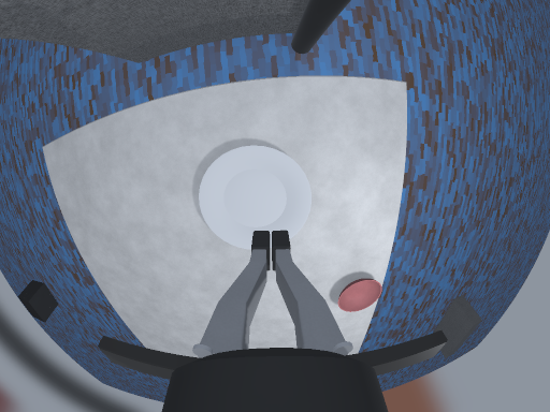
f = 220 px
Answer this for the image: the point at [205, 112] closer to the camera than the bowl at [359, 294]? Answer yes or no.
yes
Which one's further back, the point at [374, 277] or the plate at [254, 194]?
point at [374, 277]
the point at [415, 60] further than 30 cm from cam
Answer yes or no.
yes
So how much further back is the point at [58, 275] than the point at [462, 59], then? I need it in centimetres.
53.6
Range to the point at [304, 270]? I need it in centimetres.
46.6
